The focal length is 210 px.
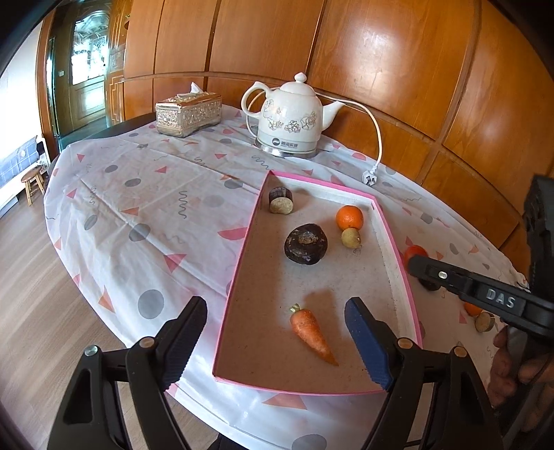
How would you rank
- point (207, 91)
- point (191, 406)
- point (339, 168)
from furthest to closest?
point (207, 91)
point (339, 168)
point (191, 406)

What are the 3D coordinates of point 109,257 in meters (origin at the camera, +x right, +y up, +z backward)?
(-0.196, -0.020, -0.196)

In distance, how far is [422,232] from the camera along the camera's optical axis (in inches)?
13.91

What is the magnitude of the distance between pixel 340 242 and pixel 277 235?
8.6 cm

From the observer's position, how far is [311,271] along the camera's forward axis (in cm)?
23.5

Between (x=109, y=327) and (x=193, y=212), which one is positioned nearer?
(x=109, y=327)

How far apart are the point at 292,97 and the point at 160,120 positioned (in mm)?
360

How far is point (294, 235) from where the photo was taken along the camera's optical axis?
0.775 ft

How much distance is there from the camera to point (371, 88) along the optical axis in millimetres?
387

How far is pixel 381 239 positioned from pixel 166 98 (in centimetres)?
98.3

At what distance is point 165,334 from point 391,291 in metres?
0.248

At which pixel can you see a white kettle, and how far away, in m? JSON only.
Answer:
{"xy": [293, 119], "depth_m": 0.389}

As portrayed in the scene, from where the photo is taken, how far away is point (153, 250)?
215 mm

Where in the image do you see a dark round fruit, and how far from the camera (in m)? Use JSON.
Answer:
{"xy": [305, 243], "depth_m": 0.227}

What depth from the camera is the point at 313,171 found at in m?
0.410

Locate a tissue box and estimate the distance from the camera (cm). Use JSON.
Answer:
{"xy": [189, 114], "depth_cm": 44.0}

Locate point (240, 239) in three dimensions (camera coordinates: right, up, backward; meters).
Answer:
(-0.042, 0.001, -0.253)

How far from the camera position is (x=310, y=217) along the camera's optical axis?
0.992 feet

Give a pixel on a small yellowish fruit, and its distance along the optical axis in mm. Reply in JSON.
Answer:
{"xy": [350, 237], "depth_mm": 257}

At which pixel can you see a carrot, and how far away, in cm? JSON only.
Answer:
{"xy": [312, 332], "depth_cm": 16.5}

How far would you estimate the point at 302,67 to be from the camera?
433 mm

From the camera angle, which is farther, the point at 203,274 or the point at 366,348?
the point at 203,274
